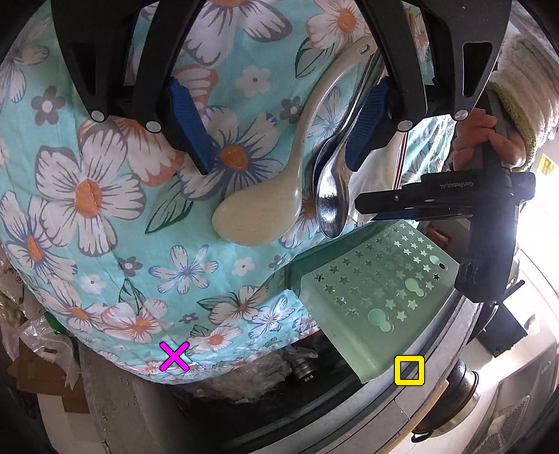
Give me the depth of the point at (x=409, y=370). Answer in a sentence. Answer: The point at (x=409, y=370) appears at a camera distance of 0.272 m.
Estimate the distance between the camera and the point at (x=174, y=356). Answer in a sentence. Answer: The point at (x=174, y=356) appears at a camera distance of 0.189 m.
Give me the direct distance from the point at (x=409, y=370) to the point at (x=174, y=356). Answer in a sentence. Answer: The point at (x=409, y=370) and the point at (x=174, y=356) sit about 0.384 m from each other.
